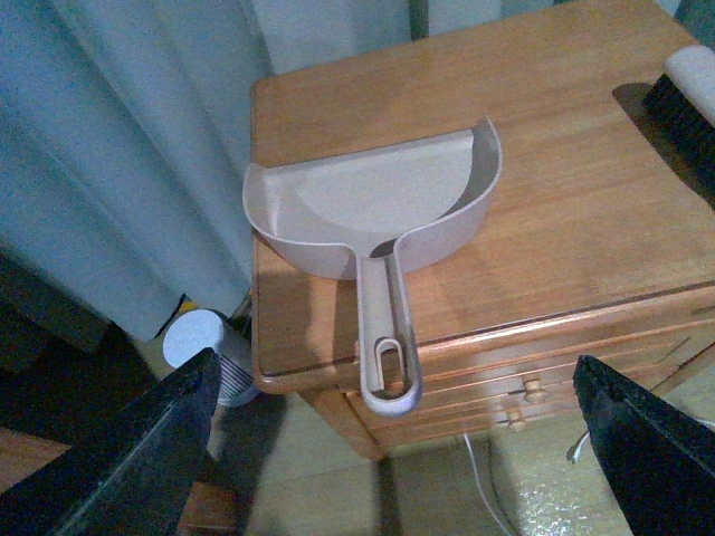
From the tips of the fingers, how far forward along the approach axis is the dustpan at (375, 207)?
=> about 31.1 centimeters
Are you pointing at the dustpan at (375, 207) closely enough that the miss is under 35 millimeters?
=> no
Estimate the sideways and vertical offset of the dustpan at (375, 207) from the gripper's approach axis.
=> right 0.9 centimeters; down 8.4 centimeters
